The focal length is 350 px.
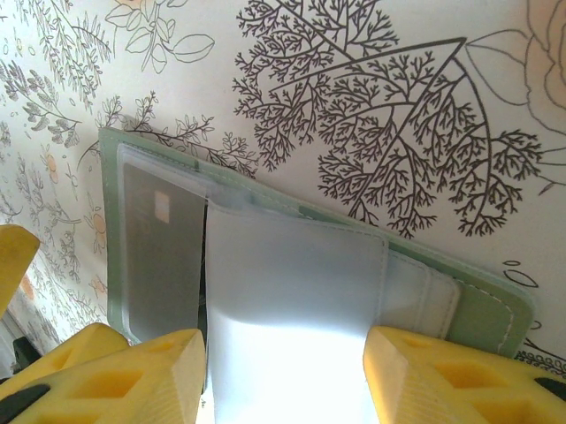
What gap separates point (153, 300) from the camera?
5.79 inches

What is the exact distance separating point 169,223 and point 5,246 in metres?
0.090

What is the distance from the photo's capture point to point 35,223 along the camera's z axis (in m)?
0.249

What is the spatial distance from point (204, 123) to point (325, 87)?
0.048 meters

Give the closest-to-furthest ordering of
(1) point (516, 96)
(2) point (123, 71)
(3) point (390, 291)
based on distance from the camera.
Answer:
(1) point (516, 96)
(3) point (390, 291)
(2) point (123, 71)

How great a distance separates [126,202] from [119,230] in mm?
17

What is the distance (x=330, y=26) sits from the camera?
8.3cm

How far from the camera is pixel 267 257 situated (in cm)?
10.0

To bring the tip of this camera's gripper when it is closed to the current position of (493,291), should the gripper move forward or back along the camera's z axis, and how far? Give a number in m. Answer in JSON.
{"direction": "back", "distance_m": 0.019}

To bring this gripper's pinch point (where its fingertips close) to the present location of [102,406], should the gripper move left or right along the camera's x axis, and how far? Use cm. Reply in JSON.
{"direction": "left", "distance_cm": 3.2}

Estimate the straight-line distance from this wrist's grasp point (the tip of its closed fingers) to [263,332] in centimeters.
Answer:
1.6

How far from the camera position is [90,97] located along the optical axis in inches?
6.27

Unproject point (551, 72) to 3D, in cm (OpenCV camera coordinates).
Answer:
(4.7, -2.5, 6.0)

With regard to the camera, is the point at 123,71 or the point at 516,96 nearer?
the point at 516,96

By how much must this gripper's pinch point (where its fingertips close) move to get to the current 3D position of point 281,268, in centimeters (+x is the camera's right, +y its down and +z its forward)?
(-0.2, -1.9, 0.6)

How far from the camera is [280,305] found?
10.2 cm

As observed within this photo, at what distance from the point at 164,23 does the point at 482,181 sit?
11.2cm

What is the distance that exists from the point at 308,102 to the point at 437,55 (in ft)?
0.108

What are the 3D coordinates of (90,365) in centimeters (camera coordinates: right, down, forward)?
(-4.0, 3.2, 7.0)

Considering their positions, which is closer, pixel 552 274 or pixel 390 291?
pixel 552 274

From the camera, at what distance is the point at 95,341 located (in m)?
0.096

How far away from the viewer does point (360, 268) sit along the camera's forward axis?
0.089 meters

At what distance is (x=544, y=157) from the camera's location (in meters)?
0.064

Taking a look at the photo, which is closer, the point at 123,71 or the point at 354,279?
the point at 354,279

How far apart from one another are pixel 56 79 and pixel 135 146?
0.270 ft

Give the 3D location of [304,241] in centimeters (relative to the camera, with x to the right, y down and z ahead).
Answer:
(0.5, 0.8, 9.4)

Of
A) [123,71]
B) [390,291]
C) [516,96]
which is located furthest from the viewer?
[123,71]
